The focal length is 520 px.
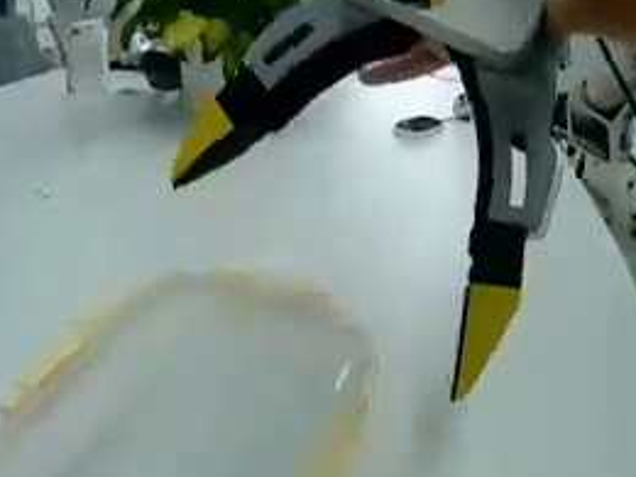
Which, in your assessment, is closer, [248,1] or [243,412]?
[243,412]

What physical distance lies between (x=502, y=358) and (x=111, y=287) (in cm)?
28.5

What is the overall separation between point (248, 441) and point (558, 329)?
0.889ft

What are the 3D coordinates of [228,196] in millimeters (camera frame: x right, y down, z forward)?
(-90, -42, 521)

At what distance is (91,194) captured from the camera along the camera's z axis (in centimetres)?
49.5

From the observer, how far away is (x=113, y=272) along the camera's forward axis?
1.211 feet

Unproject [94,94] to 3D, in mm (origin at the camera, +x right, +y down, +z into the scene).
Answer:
(-408, -281, 887)

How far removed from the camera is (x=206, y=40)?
2.086 ft

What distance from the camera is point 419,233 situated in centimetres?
49.8

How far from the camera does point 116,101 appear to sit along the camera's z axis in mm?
885

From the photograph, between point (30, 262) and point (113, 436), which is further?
point (30, 262)

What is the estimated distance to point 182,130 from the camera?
2.380 feet

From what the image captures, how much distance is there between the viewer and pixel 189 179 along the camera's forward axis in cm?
24.7

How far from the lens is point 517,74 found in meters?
0.19

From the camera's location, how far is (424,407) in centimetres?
29.0

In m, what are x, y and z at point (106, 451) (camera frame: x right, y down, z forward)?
(-0.099, 0.105, 0.222)

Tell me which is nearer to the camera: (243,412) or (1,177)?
(243,412)

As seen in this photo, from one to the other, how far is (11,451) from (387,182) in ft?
1.63

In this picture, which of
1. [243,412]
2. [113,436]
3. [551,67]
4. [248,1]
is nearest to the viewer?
[551,67]

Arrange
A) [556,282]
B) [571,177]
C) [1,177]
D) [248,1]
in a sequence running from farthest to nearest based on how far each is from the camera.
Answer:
1. [571,177]
2. [248,1]
3. [1,177]
4. [556,282]

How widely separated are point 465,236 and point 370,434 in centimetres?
28.9

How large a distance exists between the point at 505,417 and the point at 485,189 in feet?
0.54

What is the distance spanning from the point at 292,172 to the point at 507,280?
429 millimetres
